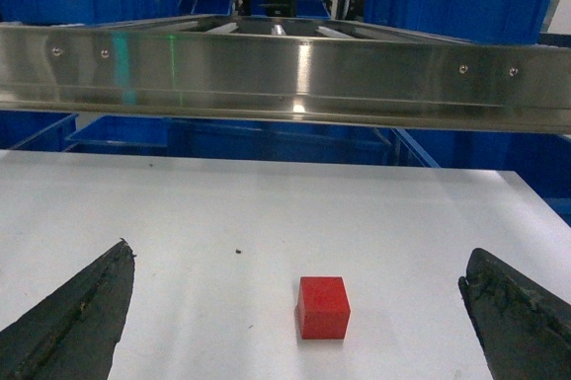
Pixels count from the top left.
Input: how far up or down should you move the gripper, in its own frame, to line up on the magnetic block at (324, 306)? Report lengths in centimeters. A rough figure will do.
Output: 17cm down
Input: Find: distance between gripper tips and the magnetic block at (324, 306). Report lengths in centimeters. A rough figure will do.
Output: about 22cm
